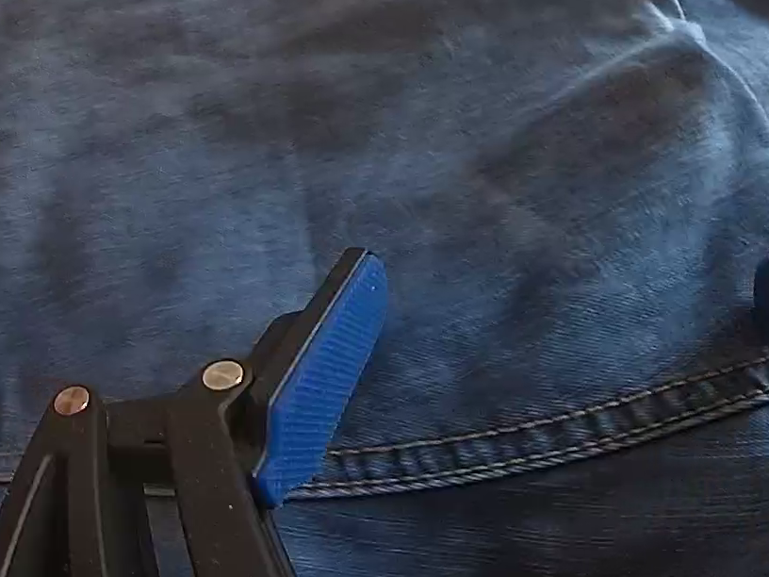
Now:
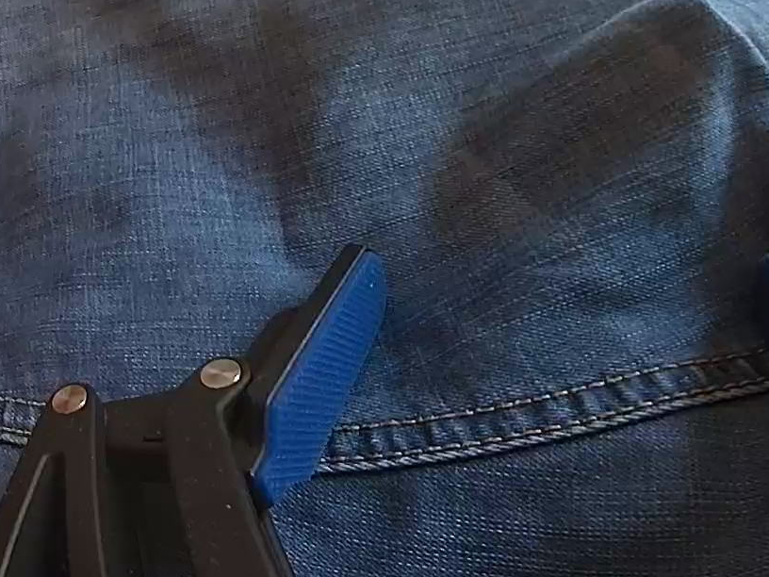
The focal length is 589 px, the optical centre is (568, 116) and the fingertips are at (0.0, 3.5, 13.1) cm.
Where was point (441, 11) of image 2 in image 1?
[453, 79]
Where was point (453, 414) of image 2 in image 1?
[477, 434]
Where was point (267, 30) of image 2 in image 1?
[294, 100]
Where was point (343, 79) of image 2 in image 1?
[370, 147]
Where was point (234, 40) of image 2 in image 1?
[263, 108]
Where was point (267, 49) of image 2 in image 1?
[295, 118]
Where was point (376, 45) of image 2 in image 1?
[398, 115]
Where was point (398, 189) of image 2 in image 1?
[418, 221]
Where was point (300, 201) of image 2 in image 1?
[330, 244]
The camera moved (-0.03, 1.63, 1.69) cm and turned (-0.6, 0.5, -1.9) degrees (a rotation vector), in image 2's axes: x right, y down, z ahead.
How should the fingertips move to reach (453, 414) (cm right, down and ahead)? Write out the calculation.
In image 1: (477, 434)
Lens distortion: too large to triangulate
Depth by eye ≈ 9.8 cm
Right of the camera ≈ -2.1 cm
Down from the camera ≈ 5.6 cm
From the fingertips = (right, down, depth) − fingertips = (-2.1, 5.6, 9.8) − (0.0, 3.5, 13.1) = (-2.1, 2.1, -3.3) cm
Between the fingers? maybe
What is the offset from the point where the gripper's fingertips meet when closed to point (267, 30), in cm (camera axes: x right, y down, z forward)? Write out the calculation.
In image 1: (294, 100)
Lens distortion: too large to triangulate
Depth by eye ≈ 14.0 cm
Right of the camera ≈ -8.0 cm
Down from the camera ≈ -2.3 cm
From the fingertips = (right, down, depth) − fingertips = (-8.0, -2.3, 14.0) − (0.0, 3.5, 13.1) = (-8.0, -5.8, 0.9) cm
Between the fingers? no
